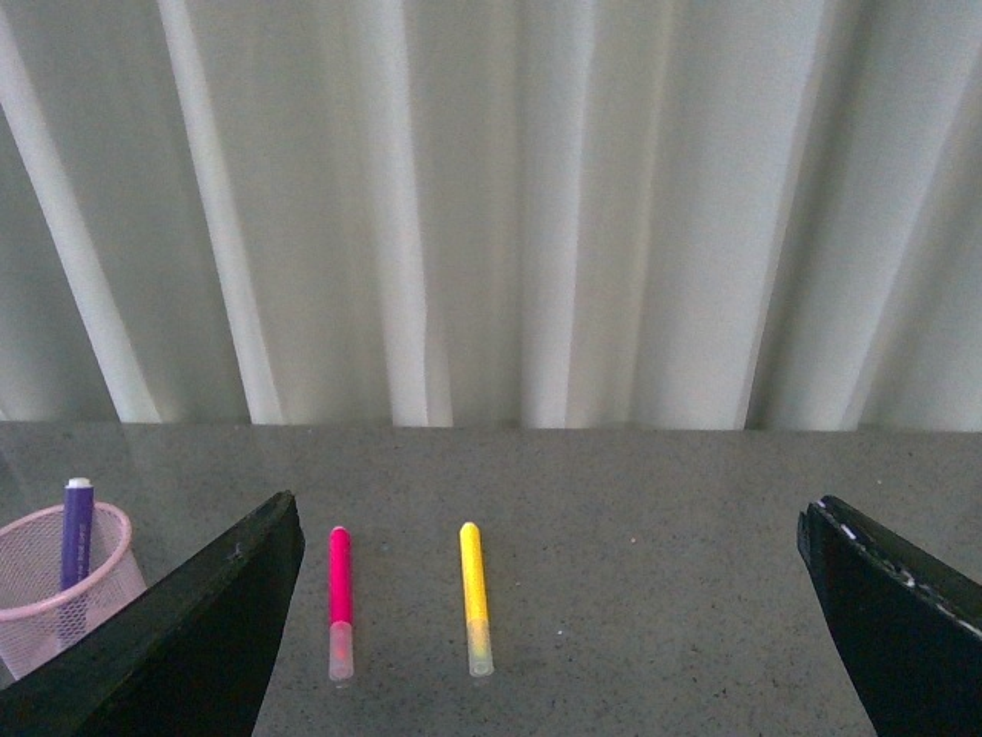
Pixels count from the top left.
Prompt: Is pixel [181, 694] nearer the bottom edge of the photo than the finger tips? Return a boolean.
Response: True.

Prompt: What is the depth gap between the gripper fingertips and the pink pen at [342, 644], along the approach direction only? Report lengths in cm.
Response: The pink pen at [342, 644] lies ahead of the gripper tips, along the gripper axis, by 18.9 cm.

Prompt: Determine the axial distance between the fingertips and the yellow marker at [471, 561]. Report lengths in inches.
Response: Along the tool axis, the yellow marker at [471, 561] sits beyond the tool tip by 10.3 in.

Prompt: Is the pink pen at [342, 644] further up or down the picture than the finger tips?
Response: In the picture, the pink pen at [342, 644] appears further down.

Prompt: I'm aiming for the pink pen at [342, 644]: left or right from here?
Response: In this image, the pink pen at [342, 644] sits on the gripper's left.

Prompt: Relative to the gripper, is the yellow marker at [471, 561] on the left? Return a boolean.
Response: True

